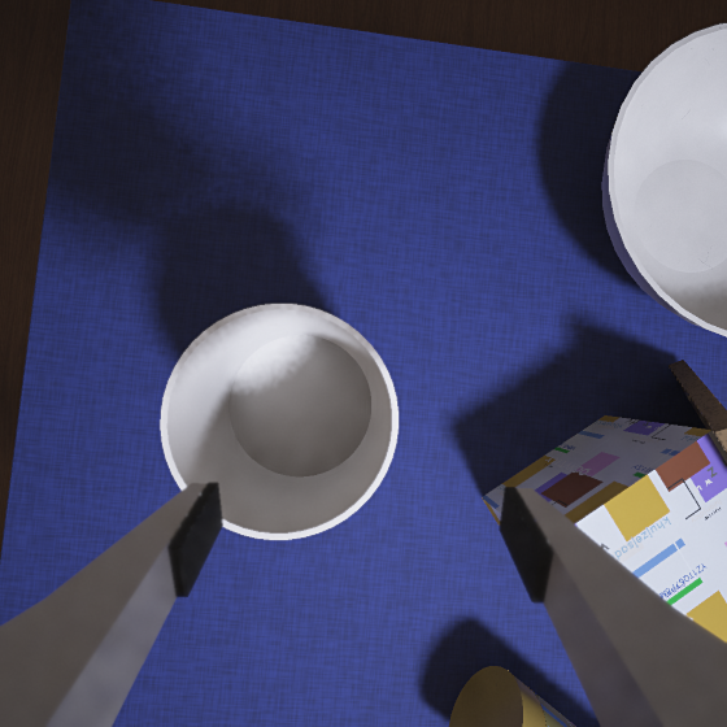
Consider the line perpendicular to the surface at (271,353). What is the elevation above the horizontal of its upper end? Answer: Approx. 90°
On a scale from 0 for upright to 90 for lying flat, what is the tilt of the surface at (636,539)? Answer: Approx. 90°
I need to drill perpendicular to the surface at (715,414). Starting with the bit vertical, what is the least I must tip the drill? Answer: Approx. 90°
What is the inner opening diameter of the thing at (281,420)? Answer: Approx. 82mm
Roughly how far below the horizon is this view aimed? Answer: Approx. 86°
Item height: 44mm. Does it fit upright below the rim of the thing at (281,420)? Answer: Yes
